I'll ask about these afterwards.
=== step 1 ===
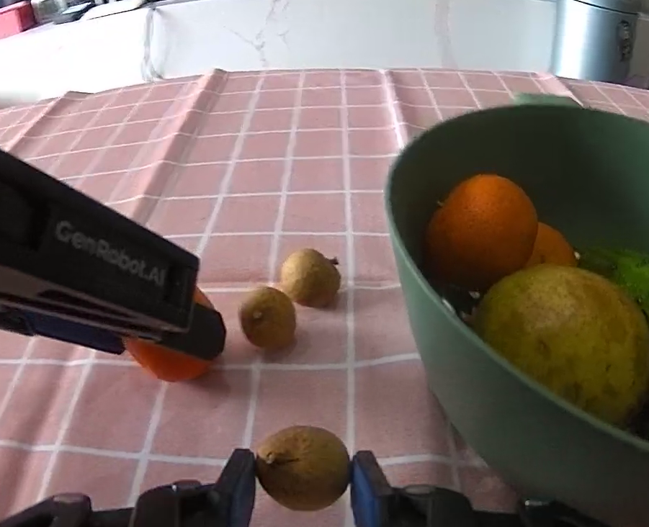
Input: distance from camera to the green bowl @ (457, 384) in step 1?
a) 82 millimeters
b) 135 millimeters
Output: b
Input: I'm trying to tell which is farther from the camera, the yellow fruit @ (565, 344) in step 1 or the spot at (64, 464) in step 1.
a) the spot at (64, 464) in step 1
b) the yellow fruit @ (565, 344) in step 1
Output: a
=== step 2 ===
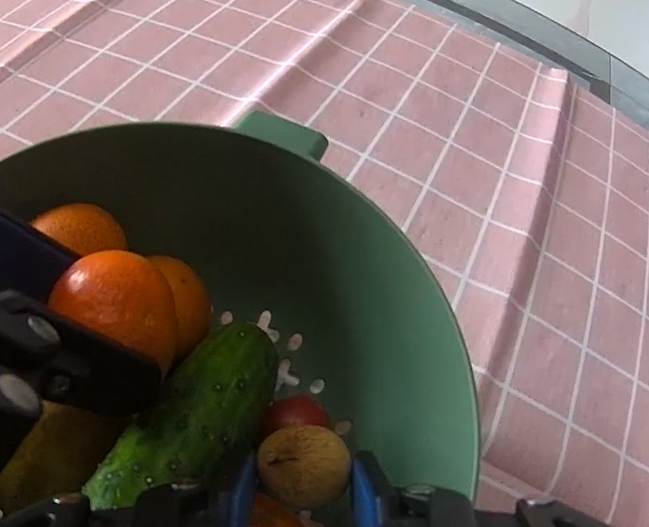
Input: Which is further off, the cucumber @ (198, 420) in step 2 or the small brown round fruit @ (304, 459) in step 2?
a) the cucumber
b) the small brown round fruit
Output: a
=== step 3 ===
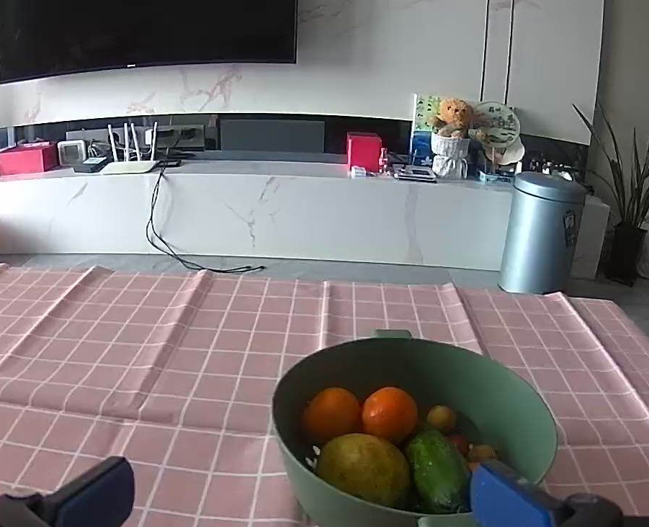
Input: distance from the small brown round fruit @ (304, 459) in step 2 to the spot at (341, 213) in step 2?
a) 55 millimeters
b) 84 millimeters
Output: b
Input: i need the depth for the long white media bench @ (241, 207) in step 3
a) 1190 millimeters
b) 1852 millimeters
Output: b
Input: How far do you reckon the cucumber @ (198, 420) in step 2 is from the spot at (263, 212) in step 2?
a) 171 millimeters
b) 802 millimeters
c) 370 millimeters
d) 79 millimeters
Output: d
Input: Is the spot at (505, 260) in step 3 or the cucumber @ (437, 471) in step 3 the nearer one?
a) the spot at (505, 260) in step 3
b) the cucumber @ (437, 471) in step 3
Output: b
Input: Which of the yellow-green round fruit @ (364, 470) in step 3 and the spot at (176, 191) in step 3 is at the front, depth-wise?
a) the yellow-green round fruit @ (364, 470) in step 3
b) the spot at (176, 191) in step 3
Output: a
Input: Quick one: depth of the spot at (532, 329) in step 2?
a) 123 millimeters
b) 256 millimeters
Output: b
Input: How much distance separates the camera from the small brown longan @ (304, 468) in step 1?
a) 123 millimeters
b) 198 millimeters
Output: a
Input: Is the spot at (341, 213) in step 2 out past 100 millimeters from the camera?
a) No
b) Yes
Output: b
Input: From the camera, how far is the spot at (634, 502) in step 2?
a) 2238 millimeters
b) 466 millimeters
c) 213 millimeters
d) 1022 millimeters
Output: c
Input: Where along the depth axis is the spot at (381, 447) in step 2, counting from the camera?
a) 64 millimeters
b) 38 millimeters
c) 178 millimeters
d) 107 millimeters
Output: c
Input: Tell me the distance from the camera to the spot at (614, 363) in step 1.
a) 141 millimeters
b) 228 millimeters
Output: a
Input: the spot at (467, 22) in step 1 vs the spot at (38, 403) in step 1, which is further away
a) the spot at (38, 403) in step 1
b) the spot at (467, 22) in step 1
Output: b
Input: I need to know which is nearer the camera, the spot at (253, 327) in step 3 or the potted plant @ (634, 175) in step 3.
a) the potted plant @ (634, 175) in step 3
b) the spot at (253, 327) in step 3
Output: b
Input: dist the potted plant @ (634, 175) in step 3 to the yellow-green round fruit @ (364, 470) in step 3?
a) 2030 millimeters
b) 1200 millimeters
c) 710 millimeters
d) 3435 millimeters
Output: a
